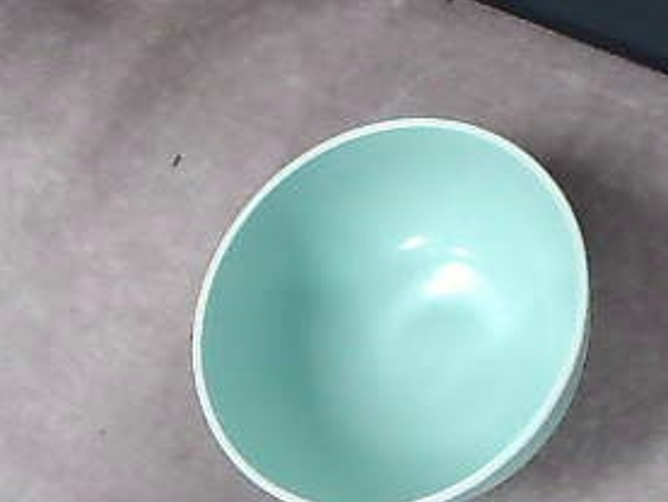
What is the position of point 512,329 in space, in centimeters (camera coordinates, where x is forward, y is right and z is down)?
(34.2, 5.6, 2.5)

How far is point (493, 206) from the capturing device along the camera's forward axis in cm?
33.3

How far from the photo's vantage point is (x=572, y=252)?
29.5 cm

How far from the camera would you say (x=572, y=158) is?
0.364 m

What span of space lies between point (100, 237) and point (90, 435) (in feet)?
0.273

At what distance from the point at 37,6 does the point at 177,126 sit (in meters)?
0.117

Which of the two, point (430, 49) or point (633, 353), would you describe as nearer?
point (633, 353)

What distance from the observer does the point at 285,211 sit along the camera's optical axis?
0.351 m

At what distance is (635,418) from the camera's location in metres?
0.322

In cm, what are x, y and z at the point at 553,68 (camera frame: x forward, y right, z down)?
(38.0, 7.4, -6.1)

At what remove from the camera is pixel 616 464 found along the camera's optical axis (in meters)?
0.319

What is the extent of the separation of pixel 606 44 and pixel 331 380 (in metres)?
0.143

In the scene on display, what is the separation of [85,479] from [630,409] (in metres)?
0.197

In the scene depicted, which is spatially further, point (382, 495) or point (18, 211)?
point (18, 211)

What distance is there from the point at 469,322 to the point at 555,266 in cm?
4.6

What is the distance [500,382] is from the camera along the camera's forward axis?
337mm

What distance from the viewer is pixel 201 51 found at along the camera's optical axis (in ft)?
1.491

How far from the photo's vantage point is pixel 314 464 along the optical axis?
1.108ft

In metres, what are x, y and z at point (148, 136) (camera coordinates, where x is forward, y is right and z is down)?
(0.449, -0.076, -0.047)

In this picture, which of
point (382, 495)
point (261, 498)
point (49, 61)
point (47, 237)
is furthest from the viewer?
point (49, 61)

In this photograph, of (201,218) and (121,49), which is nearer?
(201,218)

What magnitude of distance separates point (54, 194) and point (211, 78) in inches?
3.28

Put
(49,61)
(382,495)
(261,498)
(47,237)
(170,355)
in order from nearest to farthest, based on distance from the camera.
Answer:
(382,495) < (261,498) < (170,355) < (47,237) < (49,61)
